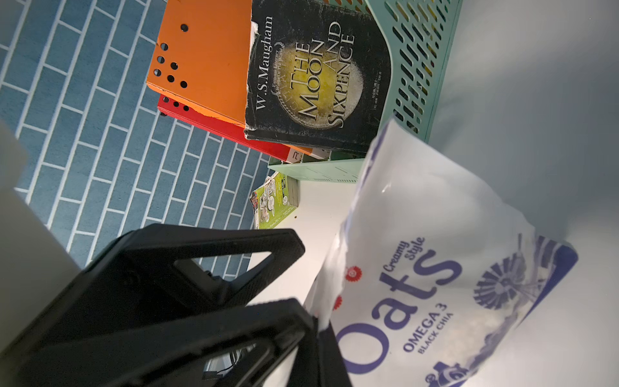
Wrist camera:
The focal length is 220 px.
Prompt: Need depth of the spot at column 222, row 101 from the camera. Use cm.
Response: 29.3 cm.

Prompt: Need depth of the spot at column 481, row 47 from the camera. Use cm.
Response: 26.8 cm.

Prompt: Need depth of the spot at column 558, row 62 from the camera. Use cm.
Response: 20.5 cm.

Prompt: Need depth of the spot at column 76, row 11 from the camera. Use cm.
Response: 47.3 cm.

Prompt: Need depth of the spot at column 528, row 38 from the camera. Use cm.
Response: 22.9 cm.

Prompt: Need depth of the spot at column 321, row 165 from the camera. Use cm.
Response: 33.5 cm.

